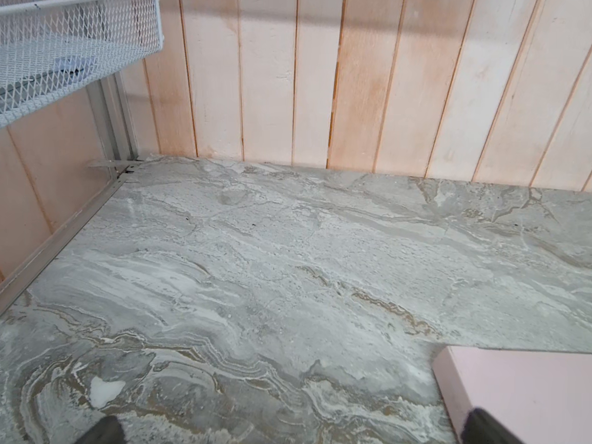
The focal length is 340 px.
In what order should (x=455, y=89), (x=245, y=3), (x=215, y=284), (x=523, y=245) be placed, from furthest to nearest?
(x=455, y=89) → (x=245, y=3) → (x=523, y=245) → (x=215, y=284)

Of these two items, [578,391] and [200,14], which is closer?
[578,391]

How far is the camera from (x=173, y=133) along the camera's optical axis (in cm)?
48.3

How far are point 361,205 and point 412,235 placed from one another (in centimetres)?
6.5

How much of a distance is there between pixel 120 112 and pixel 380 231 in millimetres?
361

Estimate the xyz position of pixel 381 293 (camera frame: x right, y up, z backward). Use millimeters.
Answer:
(70, -56, -284)

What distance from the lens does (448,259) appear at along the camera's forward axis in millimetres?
320

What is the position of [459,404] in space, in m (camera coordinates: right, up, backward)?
(0.096, -0.100, -0.199)

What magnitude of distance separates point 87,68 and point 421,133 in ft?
1.223

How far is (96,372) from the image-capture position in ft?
0.714

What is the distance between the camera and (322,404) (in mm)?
209

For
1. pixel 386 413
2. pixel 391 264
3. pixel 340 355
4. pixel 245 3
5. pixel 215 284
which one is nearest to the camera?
pixel 386 413

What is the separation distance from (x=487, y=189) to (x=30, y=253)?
520 mm

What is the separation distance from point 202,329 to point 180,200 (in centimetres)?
16.9

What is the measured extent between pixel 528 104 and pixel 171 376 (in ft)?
1.560

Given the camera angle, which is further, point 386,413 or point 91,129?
point 91,129

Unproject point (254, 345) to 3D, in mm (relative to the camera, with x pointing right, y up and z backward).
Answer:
(-29, -82, -239)

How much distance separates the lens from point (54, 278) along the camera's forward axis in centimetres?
27.9

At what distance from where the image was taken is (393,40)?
1.329ft

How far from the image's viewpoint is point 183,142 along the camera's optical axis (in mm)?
488

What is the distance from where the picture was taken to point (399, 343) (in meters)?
0.246

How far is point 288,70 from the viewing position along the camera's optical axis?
43.0 cm

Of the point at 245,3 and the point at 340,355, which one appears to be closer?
the point at 340,355
